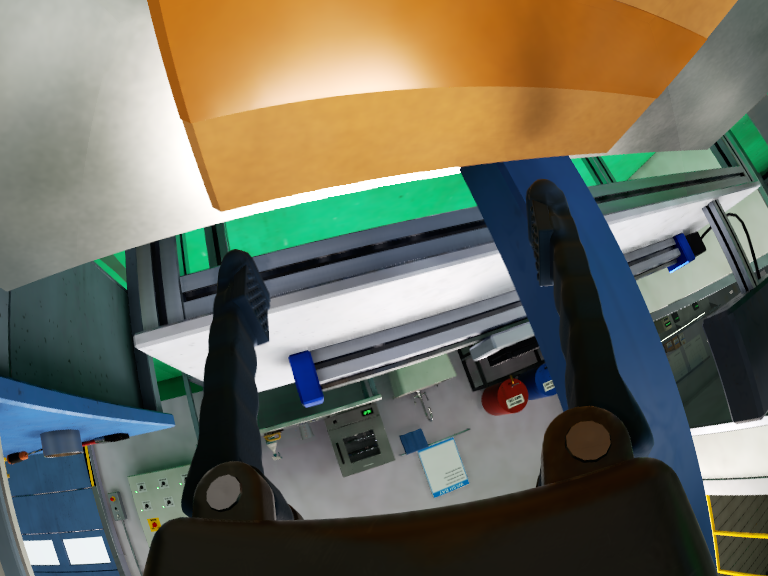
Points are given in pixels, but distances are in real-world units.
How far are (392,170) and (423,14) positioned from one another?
6.9 cm

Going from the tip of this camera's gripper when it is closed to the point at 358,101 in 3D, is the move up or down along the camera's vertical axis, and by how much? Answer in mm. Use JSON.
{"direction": "up", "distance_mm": 33}

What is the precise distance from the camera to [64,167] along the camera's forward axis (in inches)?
6.99

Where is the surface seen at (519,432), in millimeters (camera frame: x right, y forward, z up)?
(1558, 4122, -1661)

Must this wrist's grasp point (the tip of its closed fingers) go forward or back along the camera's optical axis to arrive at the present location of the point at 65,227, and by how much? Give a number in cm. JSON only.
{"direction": "forward", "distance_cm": 4.7}

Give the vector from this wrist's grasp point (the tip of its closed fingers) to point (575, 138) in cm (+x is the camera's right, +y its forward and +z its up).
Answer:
(8.7, -1.5, 4.9)

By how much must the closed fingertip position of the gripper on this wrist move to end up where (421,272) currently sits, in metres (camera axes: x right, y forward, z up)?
(0.043, 0.301, -0.002)

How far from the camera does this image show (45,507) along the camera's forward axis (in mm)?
2811

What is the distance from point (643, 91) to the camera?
13.3 cm

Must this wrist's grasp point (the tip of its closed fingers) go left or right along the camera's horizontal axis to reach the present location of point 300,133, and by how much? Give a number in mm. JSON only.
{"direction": "left", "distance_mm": 28}

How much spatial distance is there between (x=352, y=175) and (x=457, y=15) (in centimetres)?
7.0

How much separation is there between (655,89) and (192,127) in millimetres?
187

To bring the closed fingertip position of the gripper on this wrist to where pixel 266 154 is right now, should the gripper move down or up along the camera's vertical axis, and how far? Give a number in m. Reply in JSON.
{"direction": "up", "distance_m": 0.020}

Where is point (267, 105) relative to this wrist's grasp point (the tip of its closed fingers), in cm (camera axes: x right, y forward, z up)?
(-3.4, -8.1, 2.8)

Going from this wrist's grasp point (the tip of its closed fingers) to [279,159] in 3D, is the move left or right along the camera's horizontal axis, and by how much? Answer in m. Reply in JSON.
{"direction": "left", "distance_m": 0.036}

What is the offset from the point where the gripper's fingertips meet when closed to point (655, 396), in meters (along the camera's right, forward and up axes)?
(0.197, 0.057, -0.101)

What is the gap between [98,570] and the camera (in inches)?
107.05

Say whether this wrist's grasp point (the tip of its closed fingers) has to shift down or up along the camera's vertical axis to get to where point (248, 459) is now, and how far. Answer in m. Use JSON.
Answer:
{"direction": "down", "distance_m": 0.067}

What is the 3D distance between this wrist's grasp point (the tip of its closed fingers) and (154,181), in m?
0.175

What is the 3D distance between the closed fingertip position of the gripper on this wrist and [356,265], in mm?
302
